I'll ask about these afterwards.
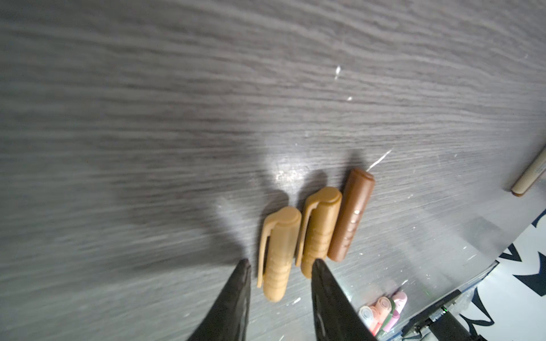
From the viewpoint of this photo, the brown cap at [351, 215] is 99 millimeters away.
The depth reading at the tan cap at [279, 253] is 90 millimeters.
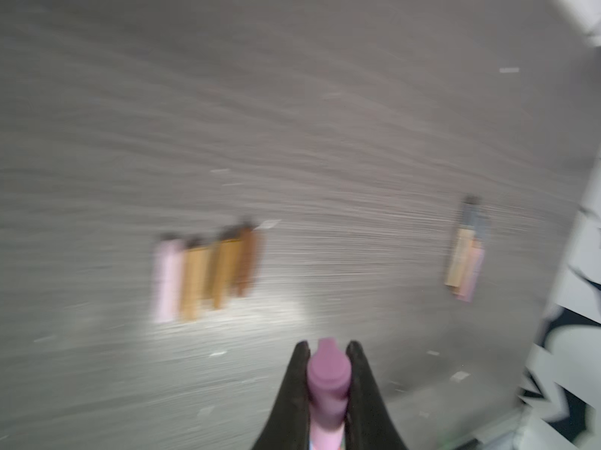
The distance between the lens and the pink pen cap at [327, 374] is 71 millimeters.
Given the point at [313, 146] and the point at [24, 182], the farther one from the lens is the point at [313, 146].
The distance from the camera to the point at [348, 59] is 216 millimeters.
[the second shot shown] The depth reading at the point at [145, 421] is 231 millimeters.
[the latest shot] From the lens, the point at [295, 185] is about 227 millimeters away.
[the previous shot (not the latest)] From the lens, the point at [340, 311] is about 62 millimeters away.
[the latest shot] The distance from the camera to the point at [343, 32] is 209 millimeters.
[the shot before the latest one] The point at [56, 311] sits 70 millimeters from the camera.
